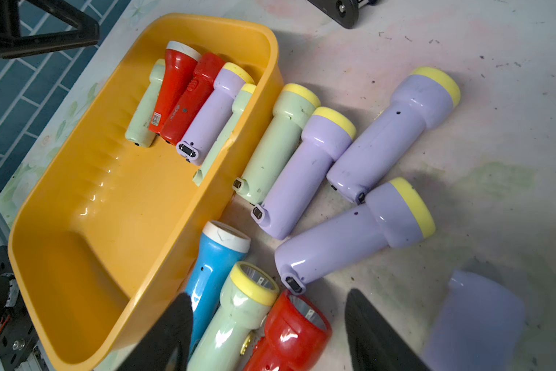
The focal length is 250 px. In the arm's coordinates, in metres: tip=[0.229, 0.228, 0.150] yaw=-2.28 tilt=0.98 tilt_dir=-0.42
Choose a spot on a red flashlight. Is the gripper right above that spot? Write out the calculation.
Red flashlight: pixel (291, 347)
Spot straight below the gripper: (326, 295)
Error right in the image ≈ -0.021 m
Error up in the image ≈ -0.031 m
Image right, in the arm's axes = (cos(yaw), sin(yaw)) = (cos(-2.28), sin(-2.28)) = (-0.651, -0.759)
Image up, in the arm's axes = (-sin(yaw), cos(yaw)) = (0.759, -0.651)
Move = error right × image right + error up × image up = -0.021 × (-0.651, -0.759) + (-0.031) × (0.759, -0.651) = (-0.010, 0.036) m
New position = tip + move = (0.229, 0.228) + (-0.010, 0.036) = (0.219, 0.264) m
Length of the move = √((-0.010)² + 0.036²) = 0.037 m
Lined up (within 0.02 m)? 0.037 ≥ 0.02, so no
